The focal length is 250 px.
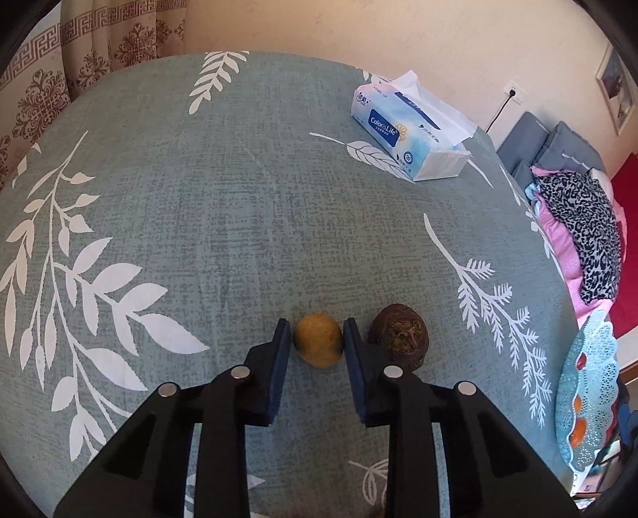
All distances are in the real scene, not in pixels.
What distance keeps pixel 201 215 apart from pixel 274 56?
29.4 centimetres

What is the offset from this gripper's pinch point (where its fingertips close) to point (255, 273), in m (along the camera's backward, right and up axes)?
(-0.011, -0.036, 0.029)

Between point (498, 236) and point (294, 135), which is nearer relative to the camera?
point (294, 135)

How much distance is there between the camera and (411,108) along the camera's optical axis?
211 mm

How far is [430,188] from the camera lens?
22.4 centimetres

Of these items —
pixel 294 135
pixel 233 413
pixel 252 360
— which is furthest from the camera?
pixel 294 135

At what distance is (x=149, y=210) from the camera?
14.0cm

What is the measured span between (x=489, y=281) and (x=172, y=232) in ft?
0.870

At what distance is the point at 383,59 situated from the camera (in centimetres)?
70.8

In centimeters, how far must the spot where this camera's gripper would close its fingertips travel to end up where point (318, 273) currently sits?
3.6

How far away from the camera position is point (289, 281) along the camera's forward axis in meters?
0.145

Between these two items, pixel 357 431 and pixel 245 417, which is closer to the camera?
pixel 245 417

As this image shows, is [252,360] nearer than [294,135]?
Yes

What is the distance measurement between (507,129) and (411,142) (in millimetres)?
1456

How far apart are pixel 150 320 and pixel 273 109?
229 mm

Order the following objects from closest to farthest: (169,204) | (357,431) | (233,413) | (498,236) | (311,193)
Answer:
(233,413)
(357,431)
(169,204)
(311,193)
(498,236)

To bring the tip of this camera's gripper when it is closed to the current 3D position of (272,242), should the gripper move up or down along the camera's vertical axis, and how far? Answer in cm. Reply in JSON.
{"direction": "up", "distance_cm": 4.8}

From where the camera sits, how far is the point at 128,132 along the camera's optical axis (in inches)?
6.51

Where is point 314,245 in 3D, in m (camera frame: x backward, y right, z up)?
(-0.161, -0.001, 0.012)

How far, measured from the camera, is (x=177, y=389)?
0.064m

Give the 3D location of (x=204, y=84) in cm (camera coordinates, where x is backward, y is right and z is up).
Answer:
(-21.9, -13.7, 22.0)

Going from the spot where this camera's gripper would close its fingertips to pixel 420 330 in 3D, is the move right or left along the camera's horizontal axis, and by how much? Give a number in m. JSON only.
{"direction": "right", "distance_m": 0.061}

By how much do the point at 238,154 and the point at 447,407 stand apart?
21.1 centimetres

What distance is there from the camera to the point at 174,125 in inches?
7.16

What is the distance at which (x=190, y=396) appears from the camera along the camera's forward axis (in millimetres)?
68

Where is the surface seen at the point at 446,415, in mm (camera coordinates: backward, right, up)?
(-63, 44, -52)

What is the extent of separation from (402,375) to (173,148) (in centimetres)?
22.6
